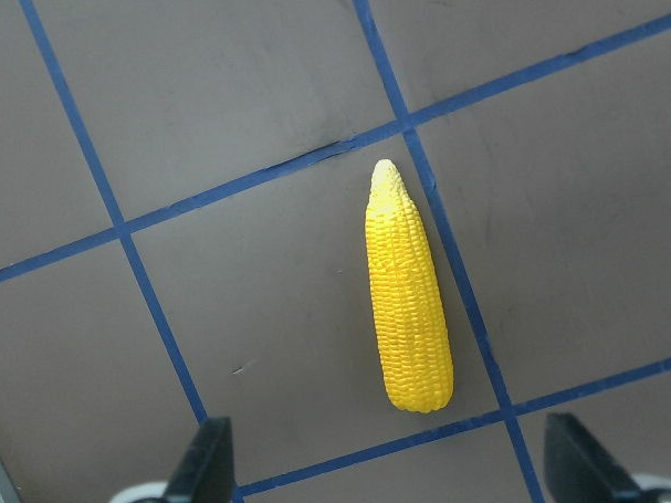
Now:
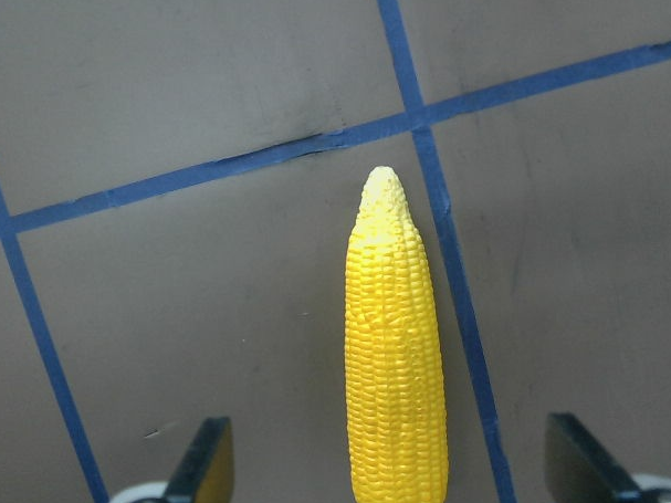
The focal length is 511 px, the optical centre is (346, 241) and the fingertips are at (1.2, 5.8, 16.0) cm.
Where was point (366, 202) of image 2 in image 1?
[374, 185]
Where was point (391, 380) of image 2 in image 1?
[404, 305]
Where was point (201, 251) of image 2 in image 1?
[262, 233]
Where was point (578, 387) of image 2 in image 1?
[546, 308]
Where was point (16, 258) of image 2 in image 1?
[131, 251]
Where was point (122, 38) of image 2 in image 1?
[194, 88]
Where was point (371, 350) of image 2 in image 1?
[389, 286]
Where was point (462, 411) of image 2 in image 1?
[461, 332]
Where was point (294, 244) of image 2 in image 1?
[326, 221]
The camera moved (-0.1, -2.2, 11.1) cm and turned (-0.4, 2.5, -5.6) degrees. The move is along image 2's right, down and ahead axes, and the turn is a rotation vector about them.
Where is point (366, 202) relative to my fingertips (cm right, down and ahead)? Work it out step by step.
Same point in image 1: (374, 185)
Lens distortion: small
Corrected for the turn = (374, 185) rotated by (0.4, -2.5, 5.6) degrees = (357, 183)
Disparity in y = 183 − 202 = -19 px
Pixels from centre = 183 − 241 = -58 px
Depth = (focal length × move down − pixels from centre × move ahead) / disparity = (511 × (-2.2) − (-58) × 11.1) / (-19) = (-1124.2 − (-643.8)) / (-19) = -480.4 / (-19) = 25.3 cm
Right of the camera = (x − centre x) × depth / focal length = (366 − 346) × 25.3 / 511 = 1.0 cm
Down from the camera = (y − centre y) × depth / focal length = (202 − 241) × 25.3 / 511 = -1.9 cm
Offset = (right, down, depth) − fingertips = (1.0, -1.9, 25.3) − (1.2, 5.8, 16.0) = (-0.2, -7.7, 9.3) cm
Between the fingers? no
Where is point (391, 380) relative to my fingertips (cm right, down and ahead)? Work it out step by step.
Same point in image 1: (404, 305)
Lens distortion: small
Corrected for the turn = (404, 305) rotated by (0.4, -2.5, 5.6) degrees = (375, 305)
Disparity in y = 305 − 380 = -75 px
Pixels from centre = 305 − 241 = 64 px
Depth = (focal length × move down − pixels from centre × move ahead) / disparity = (511 × (-2.2) − 64 × 11.1) / (-75) = (-1124.2 − 710.4) / (-75) = -1834.6 / (-75) = 24.5 cm
Right of the camera = (x − centre x) × depth / focal length = (391 − 346) × 24.5 / 511 = 2.2 cm
Down from the camera = (y − centre y) × depth / focal length = (380 − 241) × 24.5 / 511 = 6.7 cm
Offset = (right, down, depth) − fingertips = (2.2, 6.7, 24.5) − (1.2, 5.8, 16.0) = (1.0, 0.9, 8.5) cm
Between the fingers? no
